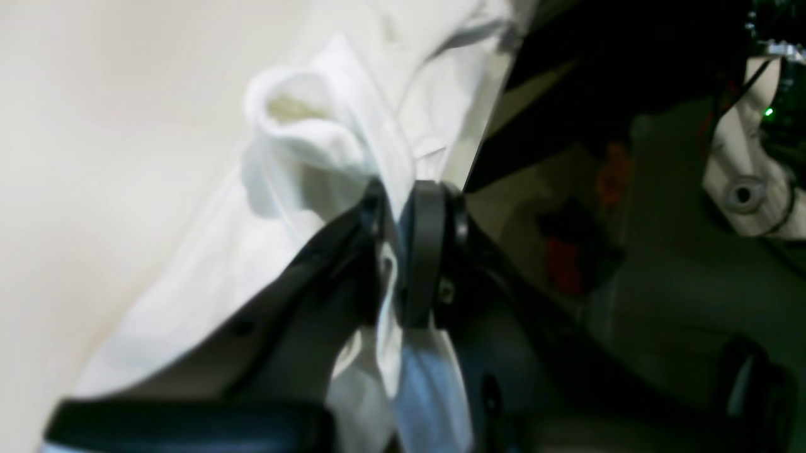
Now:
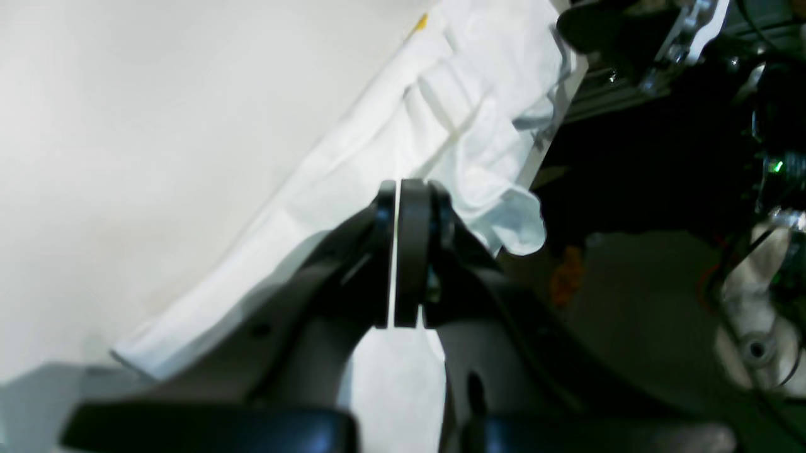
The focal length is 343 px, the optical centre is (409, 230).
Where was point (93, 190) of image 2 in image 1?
[51, 234]
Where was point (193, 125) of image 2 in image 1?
[113, 155]
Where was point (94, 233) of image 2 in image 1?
[65, 267]
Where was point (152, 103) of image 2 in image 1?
[71, 148]
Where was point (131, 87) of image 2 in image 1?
[48, 141]
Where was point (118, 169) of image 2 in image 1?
[64, 212]
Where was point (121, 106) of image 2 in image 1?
[46, 160]
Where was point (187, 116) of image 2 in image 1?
[105, 148]
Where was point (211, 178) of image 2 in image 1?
[145, 195]
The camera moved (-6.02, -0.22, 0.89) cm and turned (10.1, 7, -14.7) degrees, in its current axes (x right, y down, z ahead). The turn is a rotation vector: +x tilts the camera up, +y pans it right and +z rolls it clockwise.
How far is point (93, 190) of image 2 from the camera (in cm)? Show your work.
Match in image 1: (51, 234)
Lens distortion: too large to triangulate
Depth ≈ 11.9 cm
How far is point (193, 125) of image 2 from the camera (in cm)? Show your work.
Match in image 1: (113, 155)
Lens distortion: small
Corrected for the turn = (113, 155) rotated by (-10.1, -7, 14.7) degrees = (72, 128)
Parallax in x = 72 - 193 = -121 px
Pixels from centre = 72 - 409 = -337 px
Depth = (focal length × move right - pixels from centre × move ahead) / parallax = (343 × (-6.02) - (-337) × 0.89) / (-121) = (-2064.86 - (-299.93)) / (-121) = -1764.93 / (-121) = 14.6 cm
